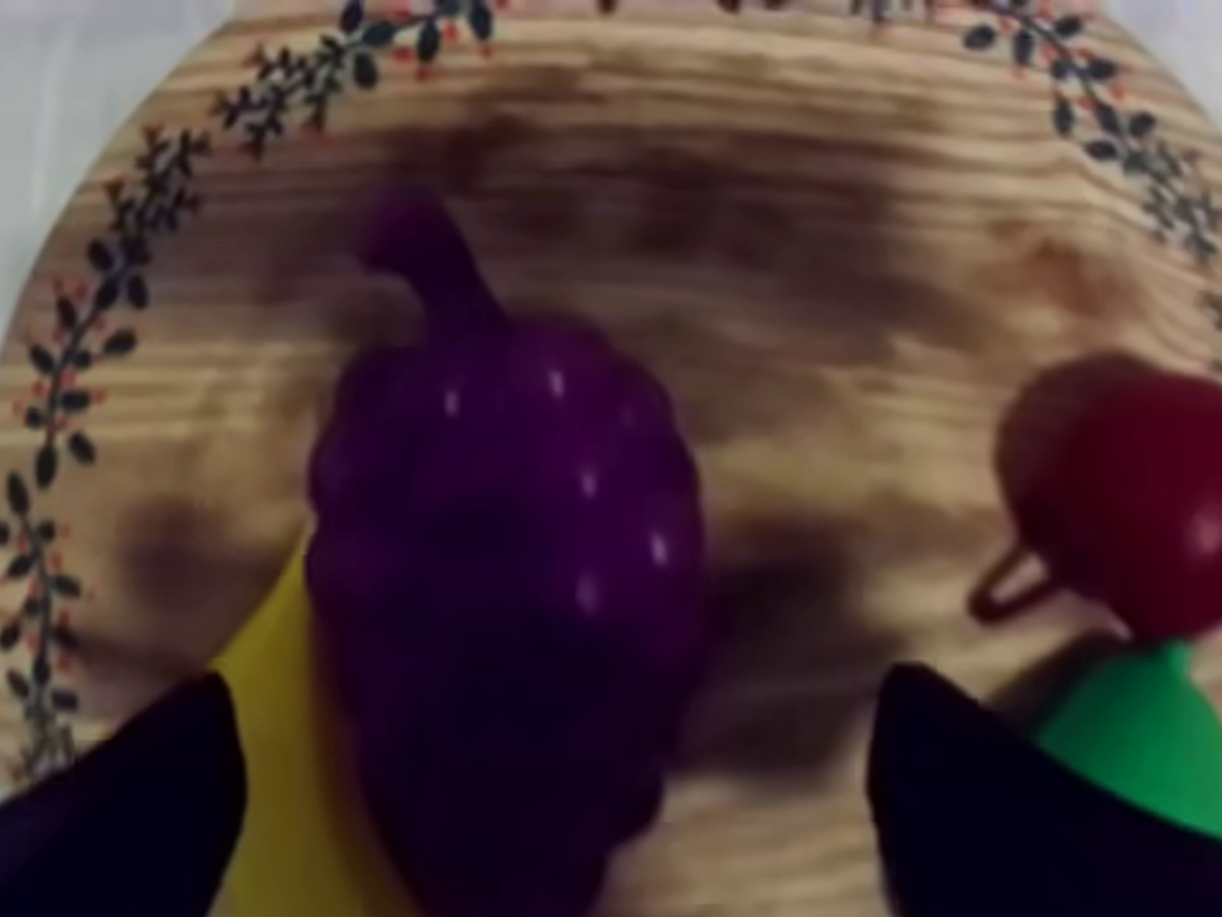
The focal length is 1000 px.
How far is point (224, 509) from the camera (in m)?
0.19
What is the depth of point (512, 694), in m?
0.14
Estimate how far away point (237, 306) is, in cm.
18.2
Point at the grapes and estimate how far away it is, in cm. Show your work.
Location: (504, 589)
Edge pixels: (306, 575), (702, 575)
Apparent size = 702 - 306 = 396 px
True size: about 6.0 cm
Depth = focal length * true size / apparent size = 1000 * 6.0 / 396 = 15.2 cm
